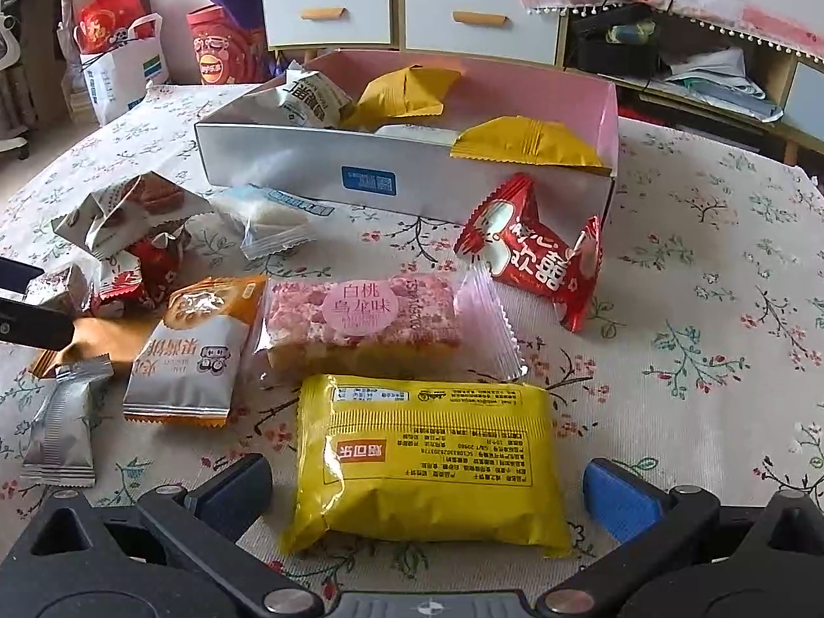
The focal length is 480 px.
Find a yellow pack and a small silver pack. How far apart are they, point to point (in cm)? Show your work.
Yellow pack: at (428, 465), depth ≈ 13.0 cm
Small silver pack: at (66, 426), depth ≈ 14.9 cm
Difference in the image plane ≈ 14.5 cm
Depth difference = 14.9 - 13.0 = 1.9 cm
Straight-line distance = sqrt(difference in the image plane^2 + depth difference^2) = sqrt(14.5^2 + 1.9^2) = 14.6 cm
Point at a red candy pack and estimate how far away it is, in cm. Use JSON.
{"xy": [534, 259], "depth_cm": 19.3}
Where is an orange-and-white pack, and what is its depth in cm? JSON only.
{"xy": [199, 349], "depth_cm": 16.2}
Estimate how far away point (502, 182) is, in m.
0.221
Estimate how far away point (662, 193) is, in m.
0.292
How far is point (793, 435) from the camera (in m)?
0.161
